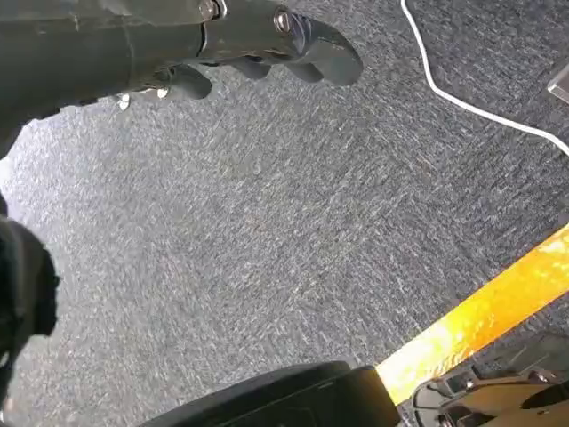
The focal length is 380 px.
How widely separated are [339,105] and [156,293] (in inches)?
23.65

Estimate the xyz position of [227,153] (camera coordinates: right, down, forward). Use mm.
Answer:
(-129, -134, 851)

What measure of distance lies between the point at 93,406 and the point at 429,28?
114.9cm

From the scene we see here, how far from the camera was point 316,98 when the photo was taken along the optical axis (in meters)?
0.732

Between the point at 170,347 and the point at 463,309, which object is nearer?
the point at 463,309

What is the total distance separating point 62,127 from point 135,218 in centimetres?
69.1

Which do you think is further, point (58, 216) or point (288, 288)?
point (58, 216)

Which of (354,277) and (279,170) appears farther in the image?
(279,170)

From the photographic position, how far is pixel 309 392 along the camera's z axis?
8.8cm

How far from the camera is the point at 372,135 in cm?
64.8

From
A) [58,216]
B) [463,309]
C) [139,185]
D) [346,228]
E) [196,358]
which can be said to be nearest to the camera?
[463,309]

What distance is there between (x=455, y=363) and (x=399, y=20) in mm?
547

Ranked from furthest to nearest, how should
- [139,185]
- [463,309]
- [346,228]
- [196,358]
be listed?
[139,185], [196,358], [346,228], [463,309]

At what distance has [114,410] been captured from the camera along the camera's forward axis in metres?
0.923

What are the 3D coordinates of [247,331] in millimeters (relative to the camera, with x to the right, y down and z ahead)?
(-72, 226, 727)

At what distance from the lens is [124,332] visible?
0.952 metres

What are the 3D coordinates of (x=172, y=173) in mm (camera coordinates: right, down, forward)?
(-286, -103, 959)

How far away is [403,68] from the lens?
634 mm

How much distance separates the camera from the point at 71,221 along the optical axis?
123.8 centimetres

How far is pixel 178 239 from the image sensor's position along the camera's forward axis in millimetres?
895

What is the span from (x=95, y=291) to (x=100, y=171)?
37.8cm

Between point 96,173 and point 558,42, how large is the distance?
1.190 meters

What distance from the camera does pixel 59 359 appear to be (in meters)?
1.119
